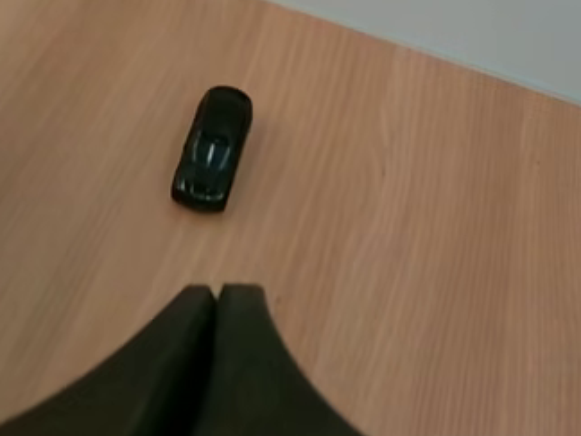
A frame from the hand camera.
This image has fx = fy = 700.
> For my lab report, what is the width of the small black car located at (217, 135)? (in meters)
I'd put it at 0.028 meters.
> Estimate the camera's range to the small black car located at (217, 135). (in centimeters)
33.8 centimeters or so.
